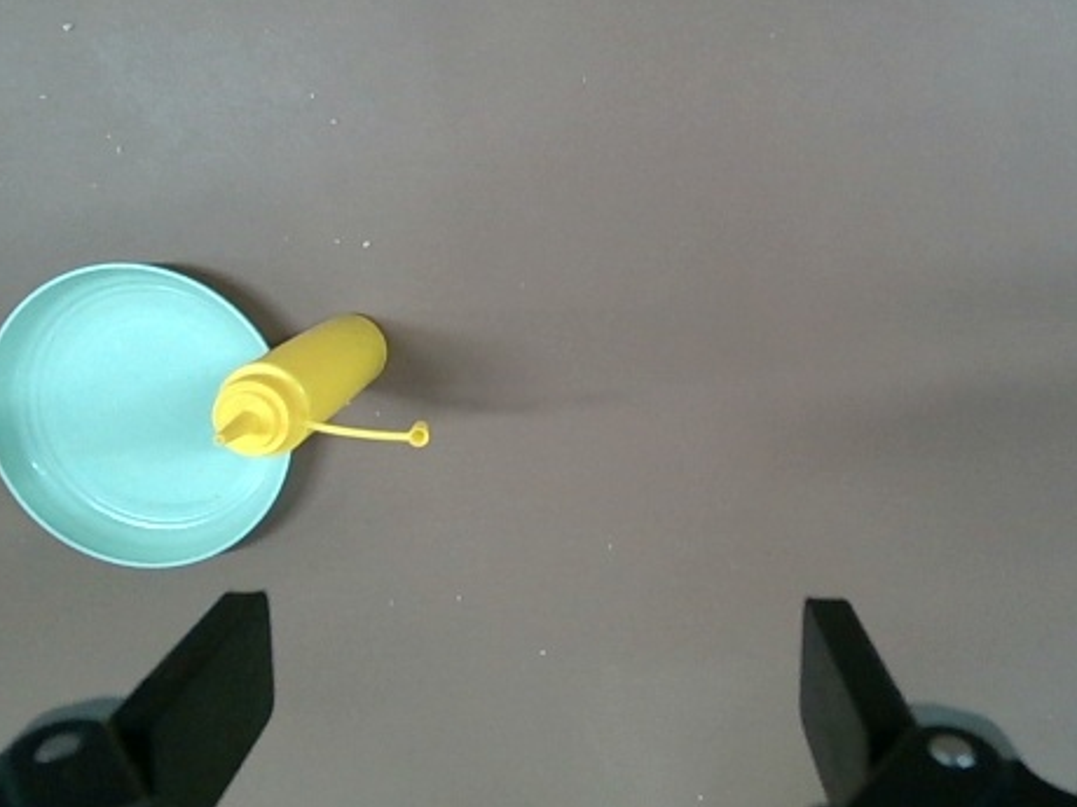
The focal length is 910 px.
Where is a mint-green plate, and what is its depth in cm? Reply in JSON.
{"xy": [108, 366], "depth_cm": 57.9}
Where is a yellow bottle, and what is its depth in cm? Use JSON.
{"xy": [284, 396], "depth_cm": 43.1}
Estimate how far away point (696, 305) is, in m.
0.562
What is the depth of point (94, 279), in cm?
55.8
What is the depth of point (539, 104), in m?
0.546
